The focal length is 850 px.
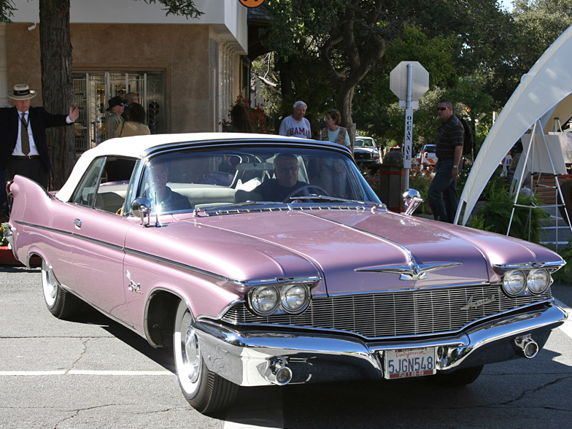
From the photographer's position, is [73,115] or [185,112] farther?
[185,112]

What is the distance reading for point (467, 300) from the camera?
4.68 meters

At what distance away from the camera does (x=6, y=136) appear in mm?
11047

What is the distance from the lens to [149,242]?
5118mm

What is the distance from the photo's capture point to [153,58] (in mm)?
16853

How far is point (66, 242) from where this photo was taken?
255 inches

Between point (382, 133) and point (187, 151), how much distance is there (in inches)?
1372

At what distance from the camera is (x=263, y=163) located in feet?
19.2

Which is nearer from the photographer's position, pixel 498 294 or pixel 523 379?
pixel 498 294

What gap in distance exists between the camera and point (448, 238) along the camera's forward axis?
16.3ft

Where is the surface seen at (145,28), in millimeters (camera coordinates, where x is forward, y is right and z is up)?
(16784, -2766, 3658)

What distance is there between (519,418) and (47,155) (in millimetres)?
8098

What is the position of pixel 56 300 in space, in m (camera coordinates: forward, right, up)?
(7.35, -1.98, -0.74)

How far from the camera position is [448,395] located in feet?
17.4

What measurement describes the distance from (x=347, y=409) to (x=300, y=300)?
1.05 m

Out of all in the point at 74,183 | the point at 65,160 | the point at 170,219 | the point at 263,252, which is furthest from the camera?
the point at 65,160

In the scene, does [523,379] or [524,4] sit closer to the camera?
[523,379]

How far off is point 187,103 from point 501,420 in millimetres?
13057

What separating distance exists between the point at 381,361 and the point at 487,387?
1441mm

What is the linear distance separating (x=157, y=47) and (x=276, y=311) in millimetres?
13321

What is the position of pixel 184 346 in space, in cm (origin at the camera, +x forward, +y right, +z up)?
(498, -59, -78)

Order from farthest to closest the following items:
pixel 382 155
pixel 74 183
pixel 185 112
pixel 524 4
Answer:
1. pixel 524 4
2. pixel 382 155
3. pixel 185 112
4. pixel 74 183

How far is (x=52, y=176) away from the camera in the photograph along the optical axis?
1268 centimetres
